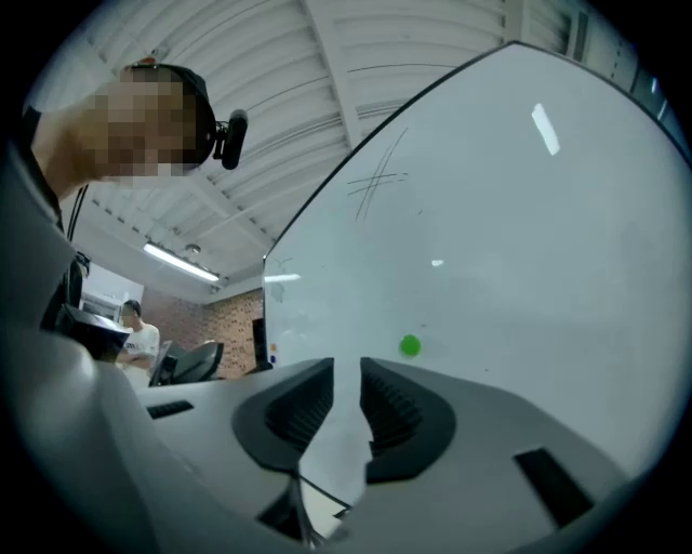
Input: How far back from the lens is point (287, 200)? Roughly is fine.
Output: 1.8m
Input: Estimate depth: point (414, 303). Roughly is fine.
Output: 0.2m
Input: How much distance separates the camera from point (294, 272)? Roughly is fine.
Output: 0.5m
Input: Which one is more in the foreground, point (304, 332) or point (238, 321)?
Output: point (304, 332)
Input: What's the range from the camera to point (195, 305)? Roughly is fine.
Output: 3.1m
Input: distance from camera to point (247, 263)? Roughly is fine.
Output: 2.7m
